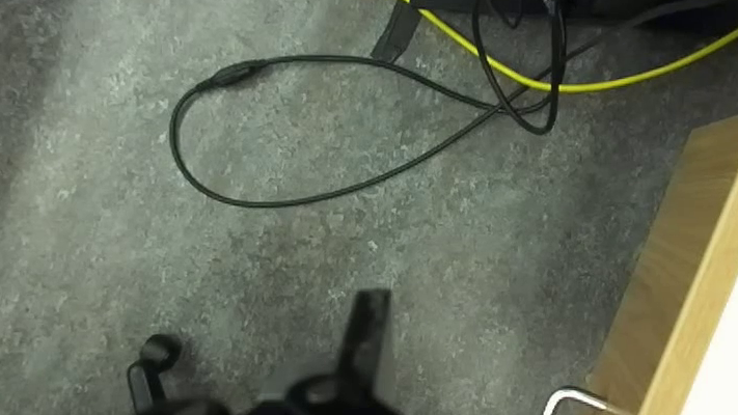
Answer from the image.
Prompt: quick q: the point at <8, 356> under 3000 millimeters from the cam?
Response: Yes.

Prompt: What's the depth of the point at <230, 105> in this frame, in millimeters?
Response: About 1280 millimeters.

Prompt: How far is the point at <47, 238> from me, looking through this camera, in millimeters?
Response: Somewhere near 1362 millimeters.

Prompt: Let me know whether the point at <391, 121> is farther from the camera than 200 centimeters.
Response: No.

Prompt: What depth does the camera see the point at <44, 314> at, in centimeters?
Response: The depth is 136.8 centimeters.

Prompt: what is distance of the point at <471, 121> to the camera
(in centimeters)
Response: Roughly 117.8 centimeters from the viewpoint.

